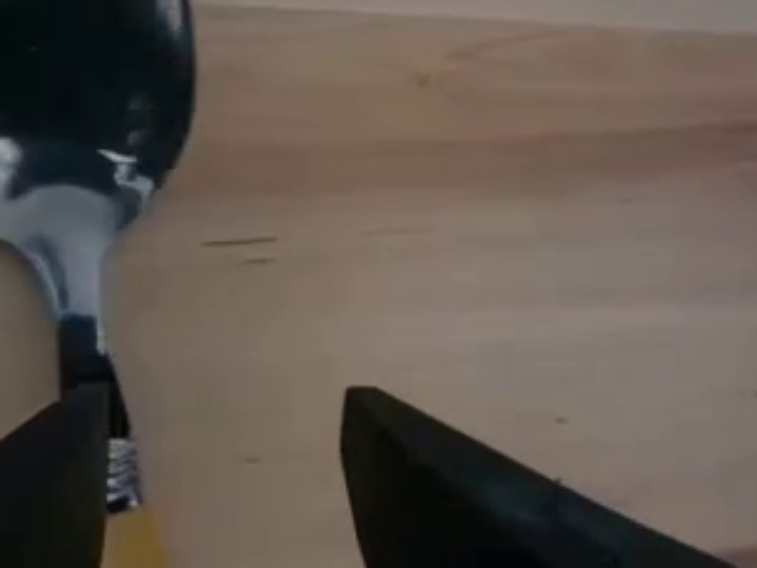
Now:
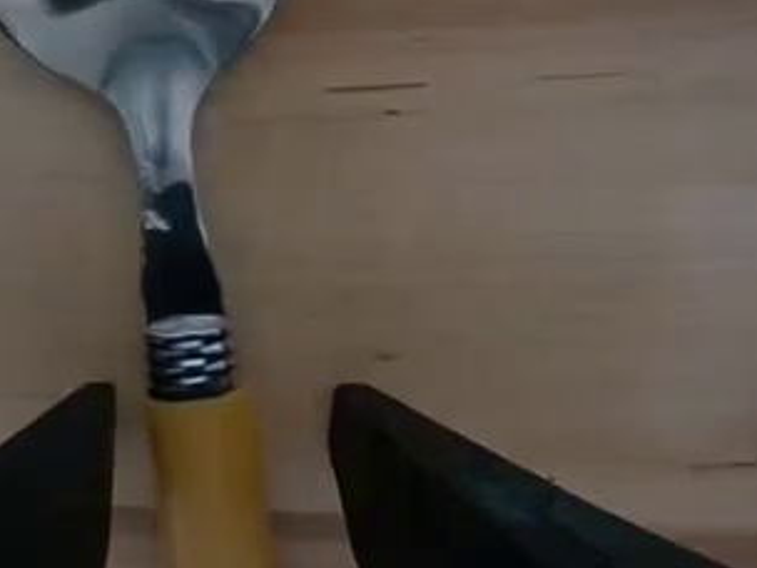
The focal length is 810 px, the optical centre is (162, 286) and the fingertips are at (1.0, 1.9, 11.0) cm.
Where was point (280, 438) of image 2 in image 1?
[174, 539]
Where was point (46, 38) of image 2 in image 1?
out of view
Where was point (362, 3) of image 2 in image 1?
[227, 177]
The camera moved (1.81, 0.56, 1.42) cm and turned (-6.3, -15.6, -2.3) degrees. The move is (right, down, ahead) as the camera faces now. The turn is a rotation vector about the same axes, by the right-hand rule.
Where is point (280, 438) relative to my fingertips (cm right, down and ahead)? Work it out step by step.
Same point in image 1: (174, 539)
Lens distortion: small
Corrected for the turn = (174, 539) rotated by (6.3, 15.6, 2.3) degrees = (389, 456)
Parallax in x = 389 − 280 = 109 px
Pixels from centre = 389 − 162 = 227 px
Depth = (focal length × move right − pixels from centre × move ahead) ÷ parallax = (810 × 1.81 − 227 × 1.42) ÷ 109 = (1466.1 − 322.34) ÷ 109 = 1143.76 ÷ 109 = 10.5 cm
Right of the camera = (x − centre x) × depth ÷ focal length = (280 − 162) × 10.5 ÷ 810 = 1.5 cm
Down from the camera = (y − centre y) × depth ÷ focal length = (438 − 286) × 10.5 ÷ 810 = 2.0 cm
Offset = (right, down, depth) − fingertips = (1.5, 2.0, 10.5) − (1.0, 1.9, 11.0) = (0.5, 0.1, -0.5) cm
Between the fingers? yes
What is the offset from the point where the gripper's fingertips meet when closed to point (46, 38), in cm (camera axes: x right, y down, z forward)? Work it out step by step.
Same point in image 1: out of view, so can't triangulate
Depth by eye ≈ 9.4 cm
Right of the camera = (x − centre x) × depth ÷ focal length = (46 − 162) × 9.4 ÷ 810 = -1.3 cm
Down from the camera = (y − centre y) × depth ÷ focal length = (38 − 286) × 9.4 ÷ 810 = -2.9 cm
Offset = (right, down, depth) − fingertips = (-1.3, -2.9, 9.4) − (1.0, 1.9, 11.0) = (-2.3, -4.8, -1.6) cm
Between the fingers? no
